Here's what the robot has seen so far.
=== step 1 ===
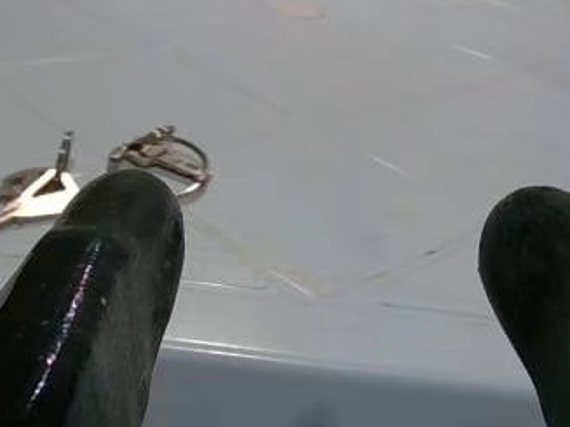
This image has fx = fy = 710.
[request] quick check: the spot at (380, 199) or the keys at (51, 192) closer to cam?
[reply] keys at (51, 192)
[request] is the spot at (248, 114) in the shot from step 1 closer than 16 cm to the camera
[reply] no
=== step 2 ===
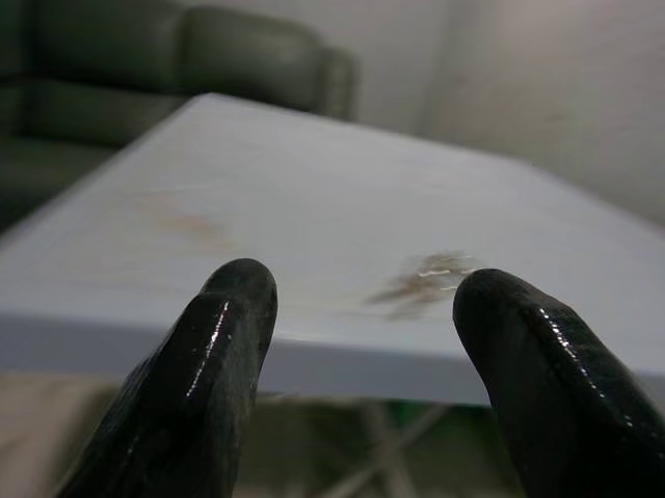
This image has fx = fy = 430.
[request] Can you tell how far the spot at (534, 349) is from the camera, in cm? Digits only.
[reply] 7.0
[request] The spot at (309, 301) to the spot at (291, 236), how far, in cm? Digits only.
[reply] 9.9
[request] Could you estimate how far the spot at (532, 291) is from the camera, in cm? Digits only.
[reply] 8.1
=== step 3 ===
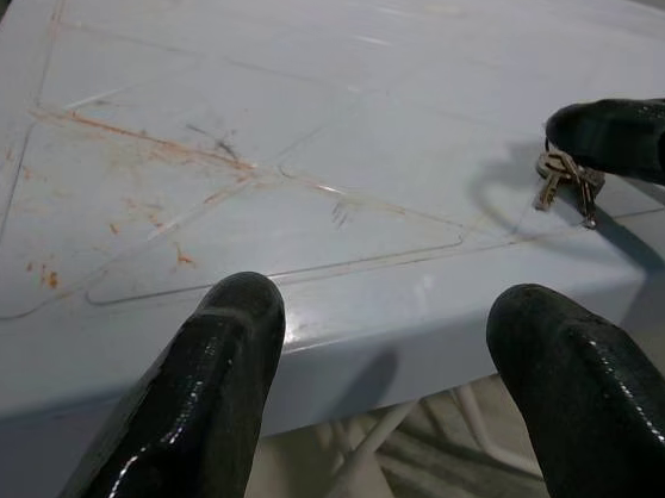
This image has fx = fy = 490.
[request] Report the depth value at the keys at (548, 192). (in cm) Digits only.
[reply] 20.6
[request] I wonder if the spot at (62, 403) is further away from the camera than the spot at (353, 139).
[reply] no
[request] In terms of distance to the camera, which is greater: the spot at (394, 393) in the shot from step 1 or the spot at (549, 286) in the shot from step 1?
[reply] spot at (394, 393) in the shot from step 1
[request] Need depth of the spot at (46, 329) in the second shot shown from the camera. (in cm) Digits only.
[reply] 21.2
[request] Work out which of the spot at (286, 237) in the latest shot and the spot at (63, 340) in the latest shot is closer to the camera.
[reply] spot at (63, 340) in the latest shot
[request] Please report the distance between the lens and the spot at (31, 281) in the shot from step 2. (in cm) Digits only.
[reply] 23.9
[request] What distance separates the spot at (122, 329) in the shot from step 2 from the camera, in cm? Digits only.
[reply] 22.2
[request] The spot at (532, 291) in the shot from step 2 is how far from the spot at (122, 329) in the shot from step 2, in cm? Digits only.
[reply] 20.9
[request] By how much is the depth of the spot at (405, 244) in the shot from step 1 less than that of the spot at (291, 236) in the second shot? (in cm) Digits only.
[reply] 7.5
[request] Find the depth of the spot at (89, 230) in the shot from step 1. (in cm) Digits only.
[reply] 7.9
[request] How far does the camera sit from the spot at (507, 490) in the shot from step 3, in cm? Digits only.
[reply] 82.3
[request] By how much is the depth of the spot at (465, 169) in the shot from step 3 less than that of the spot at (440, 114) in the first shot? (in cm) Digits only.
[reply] 20.5
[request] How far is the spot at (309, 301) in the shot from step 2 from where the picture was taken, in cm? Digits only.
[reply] 27.8
